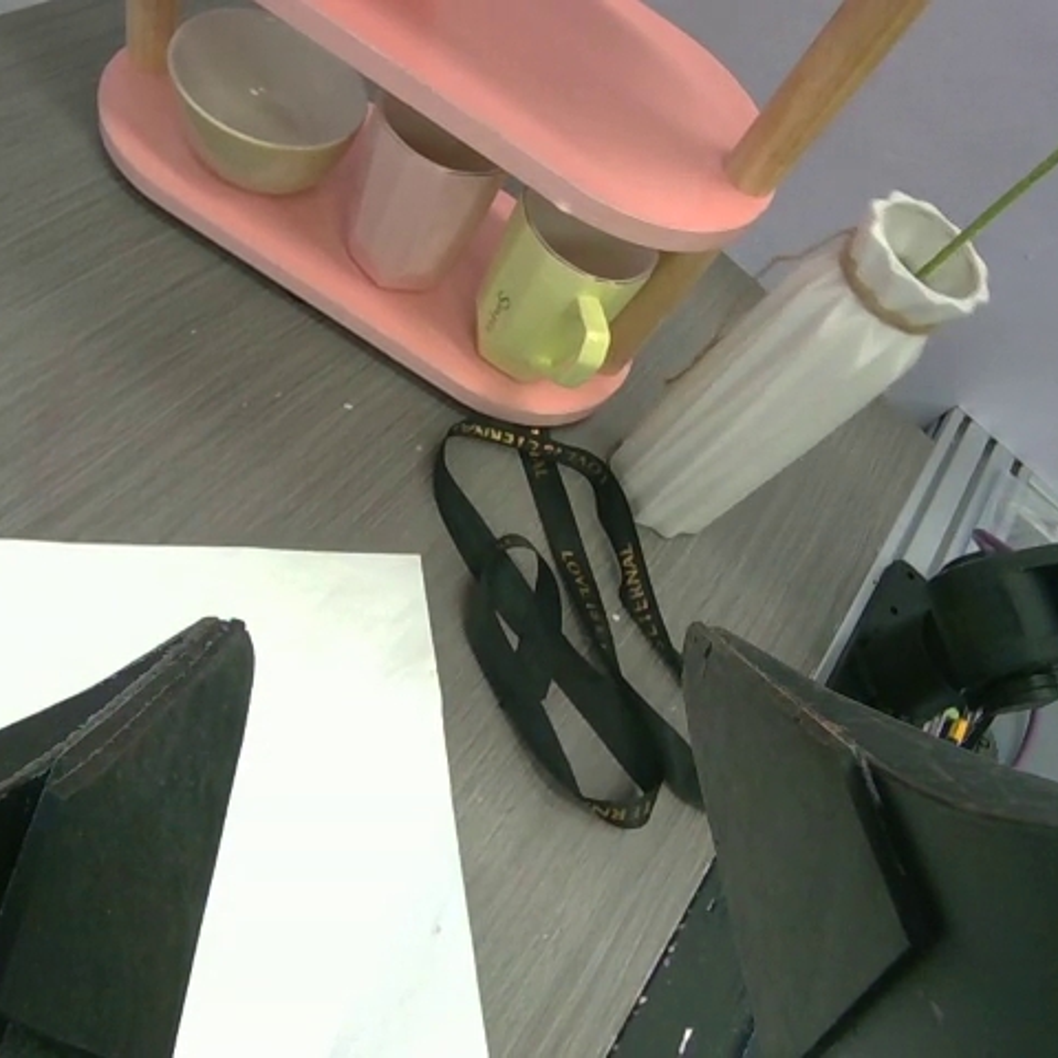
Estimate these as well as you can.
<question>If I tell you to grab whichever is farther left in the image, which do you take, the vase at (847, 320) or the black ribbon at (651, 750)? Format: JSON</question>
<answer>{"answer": "the black ribbon"}</answer>
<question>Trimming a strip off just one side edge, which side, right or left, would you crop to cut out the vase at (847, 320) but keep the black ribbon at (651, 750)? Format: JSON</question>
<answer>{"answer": "right"}</answer>
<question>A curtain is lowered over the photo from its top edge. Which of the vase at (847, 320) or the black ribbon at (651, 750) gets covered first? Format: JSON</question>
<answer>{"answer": "the vase"}</answer>
